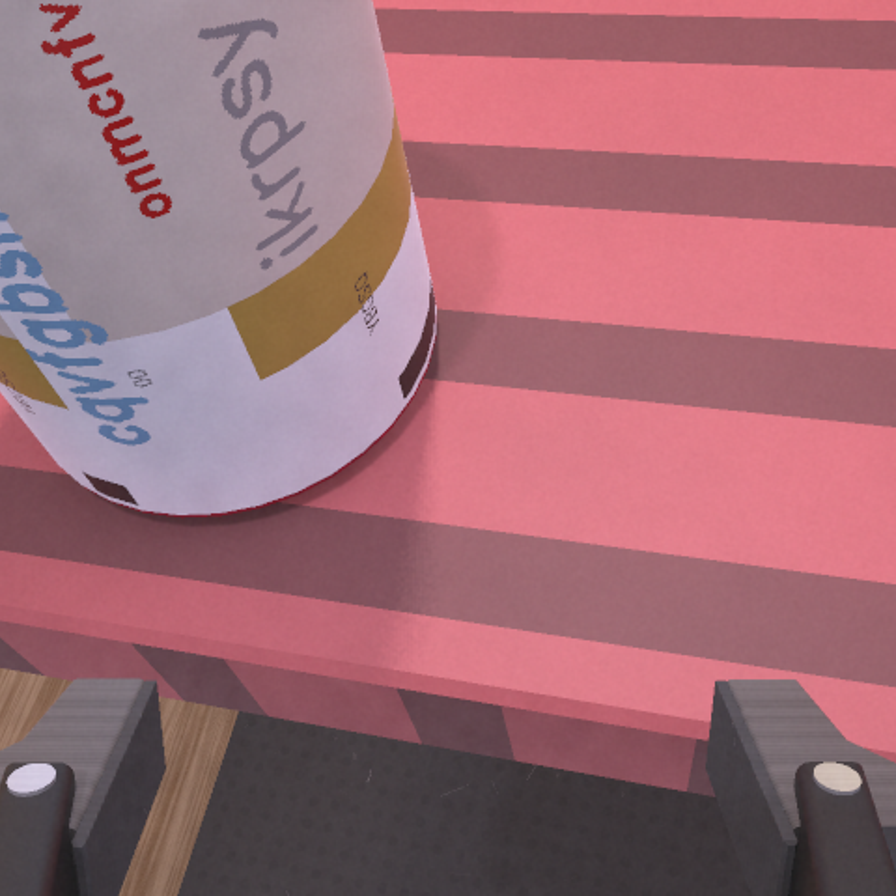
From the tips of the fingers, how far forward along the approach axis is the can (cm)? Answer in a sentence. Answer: The gripper's remaining advance to be level with the can is 1.2 centimetres.
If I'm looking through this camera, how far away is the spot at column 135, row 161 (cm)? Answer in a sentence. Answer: Measured from the camera, the spot at column 135, row 161 is 11.5 centimetres away.
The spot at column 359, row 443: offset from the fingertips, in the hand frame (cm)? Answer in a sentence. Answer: Measured from the fingertips in the gripper frame, the spot at column 359, row 443 lies 1.2 centimetres to the left, 1.7 centimetres up and 5.2 centimetres forward.
